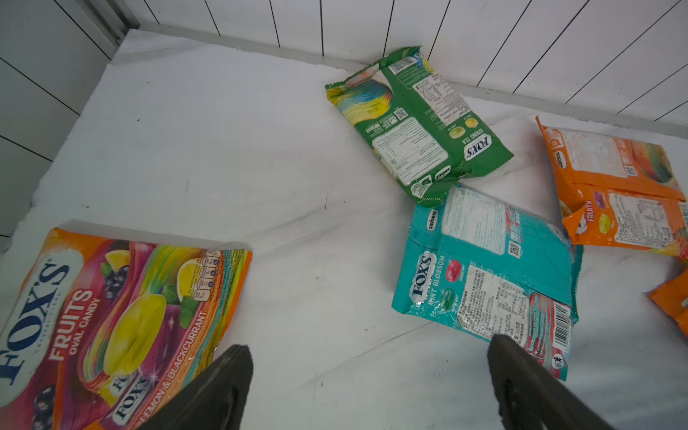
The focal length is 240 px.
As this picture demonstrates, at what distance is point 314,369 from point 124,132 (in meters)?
0.286

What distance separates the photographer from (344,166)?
0.255m

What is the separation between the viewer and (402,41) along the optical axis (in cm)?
27.8

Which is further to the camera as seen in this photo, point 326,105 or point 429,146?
point 326,105

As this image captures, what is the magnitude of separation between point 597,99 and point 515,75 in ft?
0.356

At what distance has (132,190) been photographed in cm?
22.7

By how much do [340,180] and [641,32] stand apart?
1.052 feet

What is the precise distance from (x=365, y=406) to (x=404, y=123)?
247mm

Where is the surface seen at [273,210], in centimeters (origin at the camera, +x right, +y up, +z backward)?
(-8.0, 0.5, -23.3)

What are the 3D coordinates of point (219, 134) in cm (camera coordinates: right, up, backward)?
(-14.4, 8.0, -25.3)

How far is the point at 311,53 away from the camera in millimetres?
304

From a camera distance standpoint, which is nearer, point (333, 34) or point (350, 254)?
point (350, 254)

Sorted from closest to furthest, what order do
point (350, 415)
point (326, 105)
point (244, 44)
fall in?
point (350, 415)
point (326, 105)
point (244, 44)

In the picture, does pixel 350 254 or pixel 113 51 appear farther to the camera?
pixel 113 51

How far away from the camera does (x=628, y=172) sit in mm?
260

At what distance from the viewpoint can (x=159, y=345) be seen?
6.84 inches

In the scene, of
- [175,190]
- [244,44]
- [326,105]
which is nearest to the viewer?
[175,190]

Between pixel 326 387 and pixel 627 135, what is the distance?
45.9 cm

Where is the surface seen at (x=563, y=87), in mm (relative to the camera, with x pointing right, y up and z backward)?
(248, 145, -288)

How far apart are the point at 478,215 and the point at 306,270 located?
17.0 centimetres

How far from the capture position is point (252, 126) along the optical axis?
0.850 ft

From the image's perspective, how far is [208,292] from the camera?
192 millimetres

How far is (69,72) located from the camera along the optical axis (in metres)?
0.262
